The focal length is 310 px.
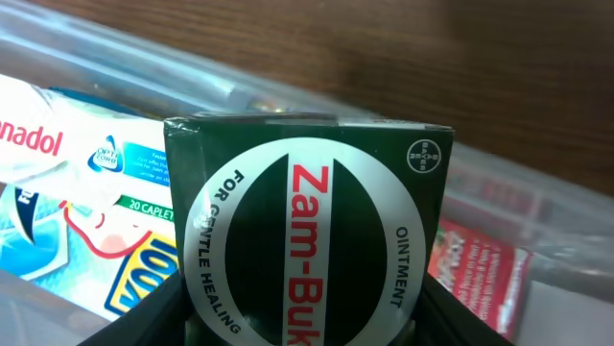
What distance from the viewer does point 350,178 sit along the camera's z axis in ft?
0.219

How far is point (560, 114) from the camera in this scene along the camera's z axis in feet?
0.606

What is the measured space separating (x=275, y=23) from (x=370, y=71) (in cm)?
7.0

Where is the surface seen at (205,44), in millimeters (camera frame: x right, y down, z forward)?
(-66, -85, 208)

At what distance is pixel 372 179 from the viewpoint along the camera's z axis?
67mm

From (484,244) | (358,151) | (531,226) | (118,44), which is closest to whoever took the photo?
(358,151)

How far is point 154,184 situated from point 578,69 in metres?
0.248

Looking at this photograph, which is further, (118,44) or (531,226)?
(118,44)

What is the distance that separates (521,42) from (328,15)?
120mm

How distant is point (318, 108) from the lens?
198 millimetres

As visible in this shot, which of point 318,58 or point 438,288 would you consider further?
point 318,58

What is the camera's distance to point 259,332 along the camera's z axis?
7.3cm

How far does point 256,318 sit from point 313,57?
167 mm

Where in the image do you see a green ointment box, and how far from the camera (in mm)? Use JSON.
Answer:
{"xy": [307, 239], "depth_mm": 69}

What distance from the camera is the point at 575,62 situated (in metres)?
0.185

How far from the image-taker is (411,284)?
0.072 m

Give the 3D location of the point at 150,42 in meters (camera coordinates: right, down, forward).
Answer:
(-0.105, -0.088, 0.211)

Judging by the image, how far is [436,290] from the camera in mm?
73
